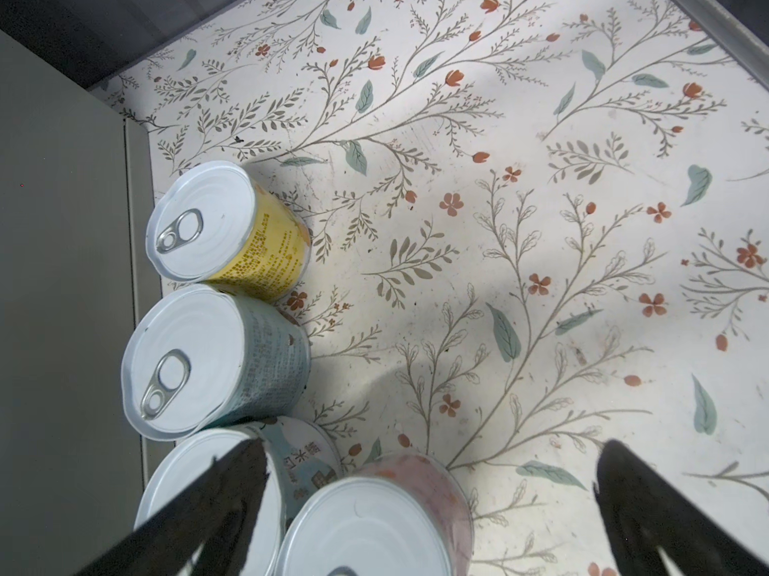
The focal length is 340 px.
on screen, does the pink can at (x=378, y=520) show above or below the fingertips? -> below
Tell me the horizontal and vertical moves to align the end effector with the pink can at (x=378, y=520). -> 2.0 centimetres to the left, then 6.1 centimetres down
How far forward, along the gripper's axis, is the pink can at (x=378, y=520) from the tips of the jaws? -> 1.8 centimetres
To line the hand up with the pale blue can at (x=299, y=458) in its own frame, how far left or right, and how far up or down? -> 6.8 centimetres to the left, then 8.0 centimetres down
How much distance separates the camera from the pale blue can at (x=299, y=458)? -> 18.1 centimetres
